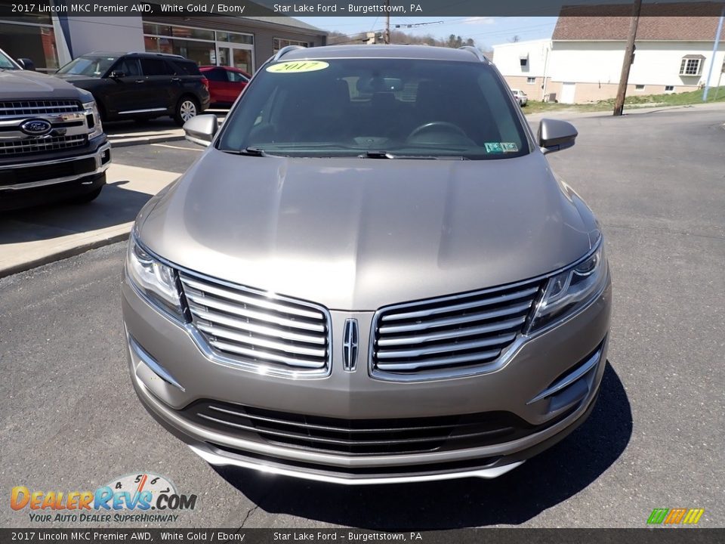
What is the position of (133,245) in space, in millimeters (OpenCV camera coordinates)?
(-959, -109, 2367)

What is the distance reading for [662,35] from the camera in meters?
49.8

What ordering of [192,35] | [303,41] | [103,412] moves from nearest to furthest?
[103,412], [192,35], [303,41]

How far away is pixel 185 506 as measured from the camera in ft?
7.50

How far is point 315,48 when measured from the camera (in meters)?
4.02

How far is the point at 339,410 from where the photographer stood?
181 cm

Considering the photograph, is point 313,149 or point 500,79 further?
point 500,79

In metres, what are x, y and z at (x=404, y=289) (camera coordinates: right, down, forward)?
(0.14, 0.06, 1.86)

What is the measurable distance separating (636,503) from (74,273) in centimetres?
432

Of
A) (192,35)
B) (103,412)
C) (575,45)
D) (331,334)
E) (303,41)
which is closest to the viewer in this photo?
(331,334)

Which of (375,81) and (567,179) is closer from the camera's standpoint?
(375,81)

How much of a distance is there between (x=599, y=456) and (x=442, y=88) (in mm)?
2209

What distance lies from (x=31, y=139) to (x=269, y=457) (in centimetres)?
453

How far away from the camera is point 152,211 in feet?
8.29

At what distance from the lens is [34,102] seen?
16.9ft

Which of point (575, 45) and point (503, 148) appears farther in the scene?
point (575, 45)

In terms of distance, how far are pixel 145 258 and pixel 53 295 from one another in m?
2.47

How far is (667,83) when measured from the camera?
50.6 meters

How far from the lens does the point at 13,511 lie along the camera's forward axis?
2.24 meters

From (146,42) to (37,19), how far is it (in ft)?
15.9

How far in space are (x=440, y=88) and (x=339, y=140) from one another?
79 centimetres

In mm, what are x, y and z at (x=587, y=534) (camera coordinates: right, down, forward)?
(853, 993, 2141)

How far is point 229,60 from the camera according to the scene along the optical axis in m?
26.0
